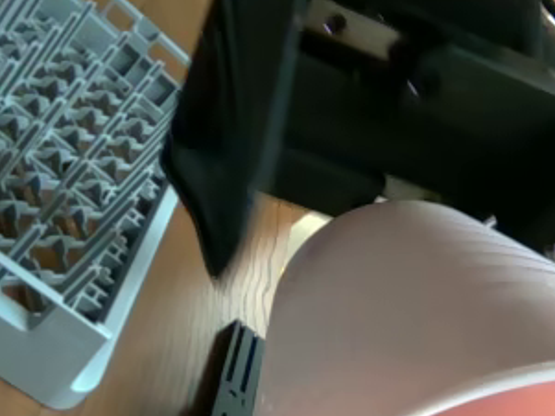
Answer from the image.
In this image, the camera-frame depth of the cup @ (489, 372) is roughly 62 millimeters.
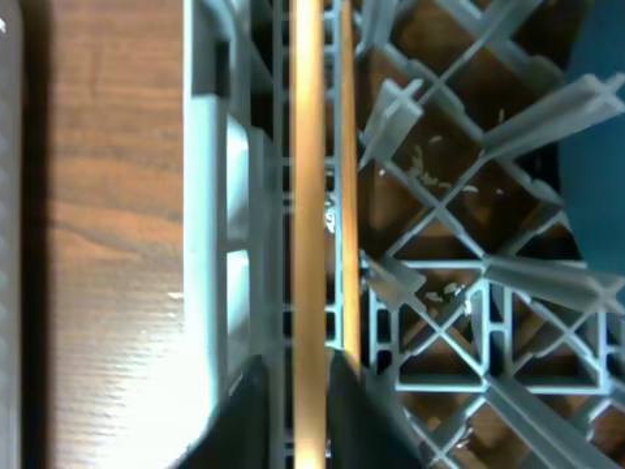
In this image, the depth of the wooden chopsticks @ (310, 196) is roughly 95 millimeters.
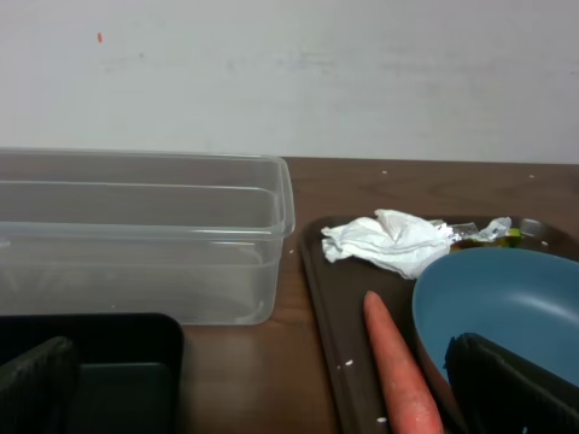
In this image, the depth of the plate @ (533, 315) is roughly 337 millimeters.
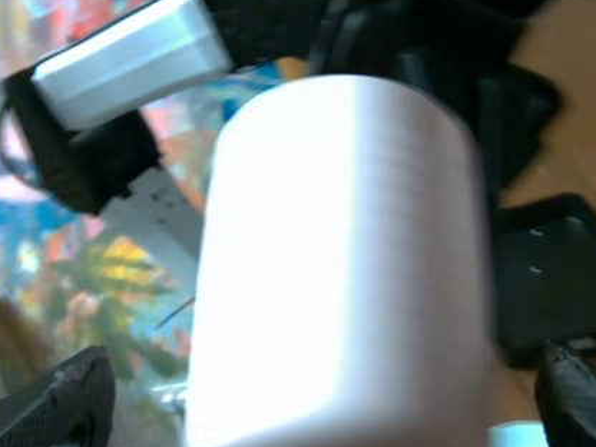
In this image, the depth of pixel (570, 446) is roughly 79 millimeters.
